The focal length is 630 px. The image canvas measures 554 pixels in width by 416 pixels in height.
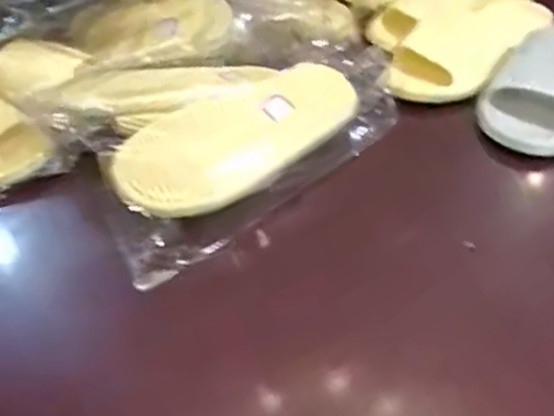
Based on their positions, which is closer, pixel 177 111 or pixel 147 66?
pixel 177 111

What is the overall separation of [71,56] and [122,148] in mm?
224

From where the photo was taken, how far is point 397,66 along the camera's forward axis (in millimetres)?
726

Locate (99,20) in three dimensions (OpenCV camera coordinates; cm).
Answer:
(-21.6, -23.0, 79.9)

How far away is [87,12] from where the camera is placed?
77.5 cm

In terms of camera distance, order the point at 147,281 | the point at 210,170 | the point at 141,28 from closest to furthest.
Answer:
the point at 147,281, the point at 210,170, the point at 141,28

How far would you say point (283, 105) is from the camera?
2.098 feet

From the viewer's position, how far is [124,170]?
579 millimetres

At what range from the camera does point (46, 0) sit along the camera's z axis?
0.74 meters

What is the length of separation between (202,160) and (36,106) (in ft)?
0.64

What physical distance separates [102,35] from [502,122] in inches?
19.81

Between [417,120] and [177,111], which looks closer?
[177,111]

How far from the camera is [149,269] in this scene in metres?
0.57

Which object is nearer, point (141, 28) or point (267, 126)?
point (267, 126)

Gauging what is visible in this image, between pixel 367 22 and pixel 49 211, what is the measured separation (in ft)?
1.58

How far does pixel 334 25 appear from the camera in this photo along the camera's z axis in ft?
2.64

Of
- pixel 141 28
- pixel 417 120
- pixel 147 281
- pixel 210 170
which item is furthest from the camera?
pixel 141 28

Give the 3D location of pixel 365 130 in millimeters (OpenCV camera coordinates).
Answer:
(97, -83, 687)

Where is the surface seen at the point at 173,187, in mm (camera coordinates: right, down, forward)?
(-93, -19, 586)

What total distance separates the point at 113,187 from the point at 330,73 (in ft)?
0.80

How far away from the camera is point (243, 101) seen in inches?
24.74

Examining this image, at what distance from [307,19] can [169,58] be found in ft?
0.60

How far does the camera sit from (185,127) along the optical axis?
0.61m
